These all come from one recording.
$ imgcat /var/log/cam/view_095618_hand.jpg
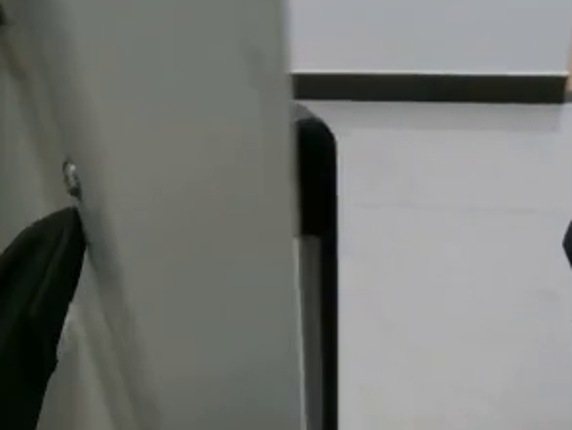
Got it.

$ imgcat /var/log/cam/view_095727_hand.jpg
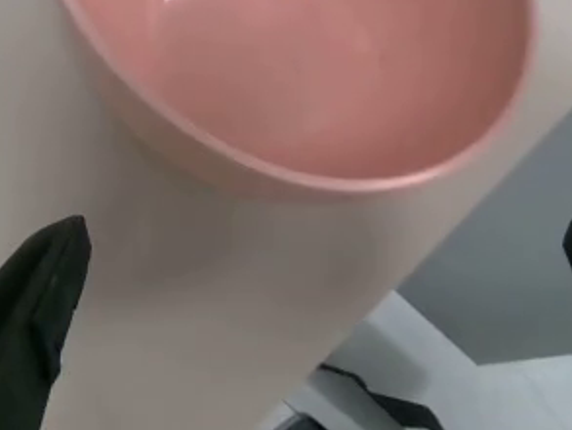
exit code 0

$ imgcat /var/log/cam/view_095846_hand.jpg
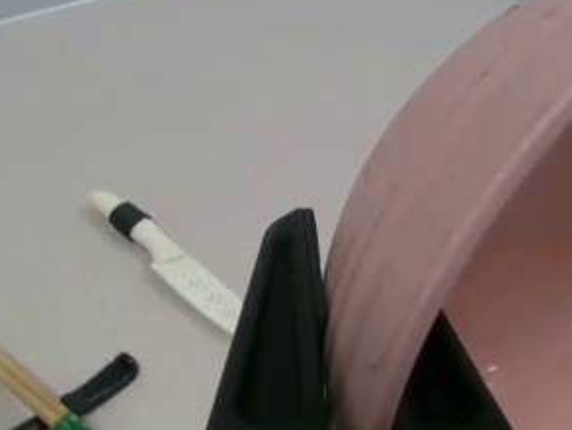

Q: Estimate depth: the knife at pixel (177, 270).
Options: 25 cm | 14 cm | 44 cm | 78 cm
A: 44 cm
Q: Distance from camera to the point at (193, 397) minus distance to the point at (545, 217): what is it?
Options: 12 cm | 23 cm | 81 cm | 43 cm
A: 23 cm
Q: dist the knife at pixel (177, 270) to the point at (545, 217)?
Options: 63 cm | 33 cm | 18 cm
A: 33 cm
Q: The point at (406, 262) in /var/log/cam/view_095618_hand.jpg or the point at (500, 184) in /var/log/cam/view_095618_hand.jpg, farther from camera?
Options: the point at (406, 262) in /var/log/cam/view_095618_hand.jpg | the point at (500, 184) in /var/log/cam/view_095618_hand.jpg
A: the point at (500, 184) in /var/log/cam/view_095618_hand.jpg
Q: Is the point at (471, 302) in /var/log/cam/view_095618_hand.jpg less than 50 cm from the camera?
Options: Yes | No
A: No
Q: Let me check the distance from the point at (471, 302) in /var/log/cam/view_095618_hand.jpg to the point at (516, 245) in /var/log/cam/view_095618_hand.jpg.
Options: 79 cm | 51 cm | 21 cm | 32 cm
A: 21 cm
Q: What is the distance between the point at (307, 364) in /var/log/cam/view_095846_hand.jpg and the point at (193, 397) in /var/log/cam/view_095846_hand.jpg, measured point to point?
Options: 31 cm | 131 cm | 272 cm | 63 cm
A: 31 cm
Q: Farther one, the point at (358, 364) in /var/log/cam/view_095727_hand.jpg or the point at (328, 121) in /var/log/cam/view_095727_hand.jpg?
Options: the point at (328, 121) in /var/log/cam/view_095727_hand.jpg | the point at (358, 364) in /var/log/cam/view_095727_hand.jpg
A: the point at (358, 364) in /var/log/cam/view_095727_hand.jpg
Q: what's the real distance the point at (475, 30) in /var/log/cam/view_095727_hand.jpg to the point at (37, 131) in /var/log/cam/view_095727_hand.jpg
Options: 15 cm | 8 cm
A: 15 cm
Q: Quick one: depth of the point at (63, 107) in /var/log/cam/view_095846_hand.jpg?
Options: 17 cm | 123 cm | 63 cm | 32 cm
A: 63 cm
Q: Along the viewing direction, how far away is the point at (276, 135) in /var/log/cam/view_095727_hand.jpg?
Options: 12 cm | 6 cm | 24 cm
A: 24 cm
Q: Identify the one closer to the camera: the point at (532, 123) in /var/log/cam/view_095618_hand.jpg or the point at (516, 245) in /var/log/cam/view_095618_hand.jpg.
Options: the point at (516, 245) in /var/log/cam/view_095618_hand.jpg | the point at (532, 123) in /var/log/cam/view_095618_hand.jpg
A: the point at (516, 245) in /var/log/cam/view_095618_hand.jpg
